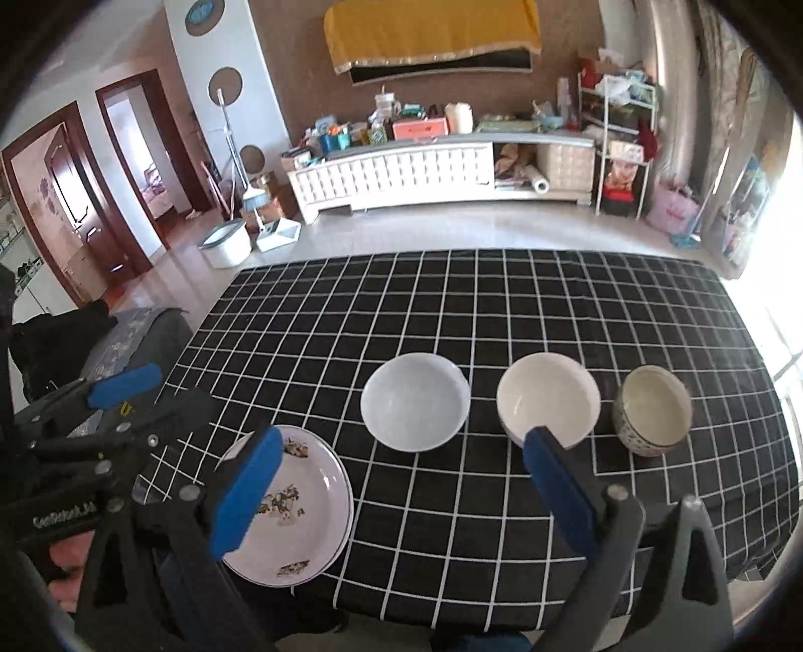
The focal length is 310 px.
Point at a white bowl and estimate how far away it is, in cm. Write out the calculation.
Position in the image: (415, 401)
Endpoints: (368, 430), (463, 375)
Size in pixels = √((463 - 368)² + (430 - 375)²) = 110 px
True size ≈ 11.7 cm
Depth = focal length · true size / size in pixels = 310 · 11.7 / 110 = 33.0 cm
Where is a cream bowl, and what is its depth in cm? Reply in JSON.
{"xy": [548, 396], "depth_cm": 31.3}
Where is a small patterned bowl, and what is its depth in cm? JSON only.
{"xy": [653, 412], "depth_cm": 24.4}
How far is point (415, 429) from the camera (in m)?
0.333
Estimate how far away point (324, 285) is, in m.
0.569
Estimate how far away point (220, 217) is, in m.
2.505
